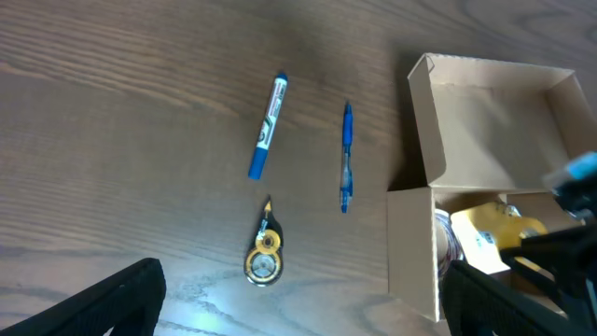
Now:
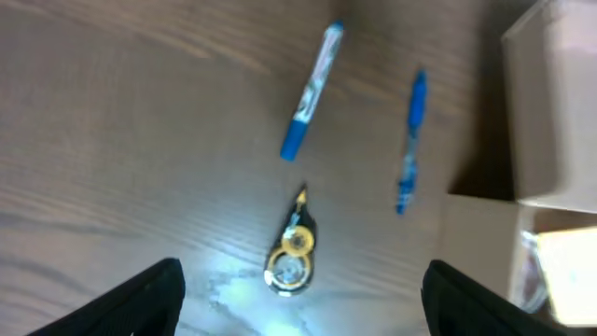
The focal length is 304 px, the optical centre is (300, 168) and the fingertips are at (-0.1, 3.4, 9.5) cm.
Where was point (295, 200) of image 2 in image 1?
[263, 209]
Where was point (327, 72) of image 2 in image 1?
[279, 110]
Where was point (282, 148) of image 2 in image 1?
[249, 171]
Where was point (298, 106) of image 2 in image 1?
[259, 137]
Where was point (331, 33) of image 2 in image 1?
[279, 81]
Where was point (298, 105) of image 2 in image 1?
[259, 137]
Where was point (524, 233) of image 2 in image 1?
[436, 210]
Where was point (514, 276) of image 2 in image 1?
[434, 246]
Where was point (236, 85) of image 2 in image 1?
[210, 125]
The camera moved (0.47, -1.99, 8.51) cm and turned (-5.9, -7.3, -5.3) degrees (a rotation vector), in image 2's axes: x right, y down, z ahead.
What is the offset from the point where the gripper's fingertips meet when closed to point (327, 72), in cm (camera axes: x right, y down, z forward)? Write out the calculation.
In image 1: (279, 110)
Lens distortion: small
With the camera's turn undone = (279, 110) rotated by (5.9, 7.3, 5.3) degrees = (325, 77)
Shift in y = 77 − 72 = 5 px, too small to triangulate
Depth ≈ 29.0 cm
Right of the camera = (x − centre x) × depth ÷ focal length = (327 − 300) × 29.0 ÷ 304 = 2.6 cm
Down from the camera = (y − centre y) × depth ÷ focal length = (72 − 168) × 29.0 ÷ 304 = -9.2 cm
Offset = (right, down, depth) − fingertips = (2.6, -9.2, 29.0) − (-0.1, 3.4, 9.5) = (2.7, -12.6, 19.5) cm
Would the fingertips close on that exact spot? no
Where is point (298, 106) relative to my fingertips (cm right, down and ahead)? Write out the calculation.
In image 1: (259, 137)
Lens distortion: small
With the camera's turn undone = (259, 137) rotated by (5.9, 7.3, 5.3) degrees = (302, 103)
Shift in x = 302 − 298 = 4 px, too small to triangulate
Depth ≈ 28.5 cm
Right of the camera = (x − centre x) × depth ÷ focal length = (298 − 300) × 28.5 ÷ 304 = -0.2 cm
Down from the camera = (y − centre y) × depth ÷ focal length = (106 − 168) × 28.5 ÷ 304 = -5.8 cm
Offset = (right, down, depth) − fingertips = (-0.2, -5.8, 28.5) − (-0.1, 3.4, 9.5) = (-0.1, -9.2, 19.0) cm
Would the fingertips close on that exact spot? no
